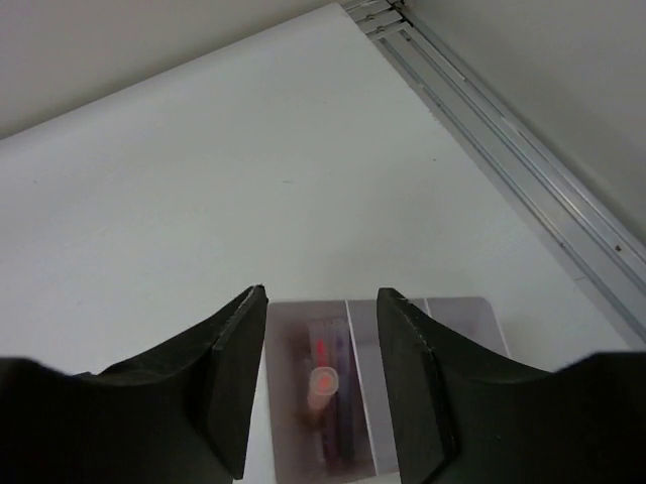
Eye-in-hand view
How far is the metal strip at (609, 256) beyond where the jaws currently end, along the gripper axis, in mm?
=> Around 149 mm.
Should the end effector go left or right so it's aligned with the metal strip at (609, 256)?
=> Right.
